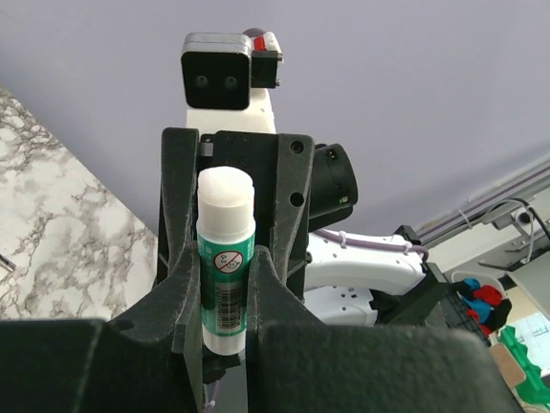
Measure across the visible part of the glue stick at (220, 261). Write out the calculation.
Physical size ≈ 1.6 cm
Opposite edges: (201, 261), (250, 261)
Apparent size = 250 - 201 = 49 px
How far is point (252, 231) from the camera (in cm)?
12.3
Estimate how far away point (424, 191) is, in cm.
73.5
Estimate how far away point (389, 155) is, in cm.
70.0
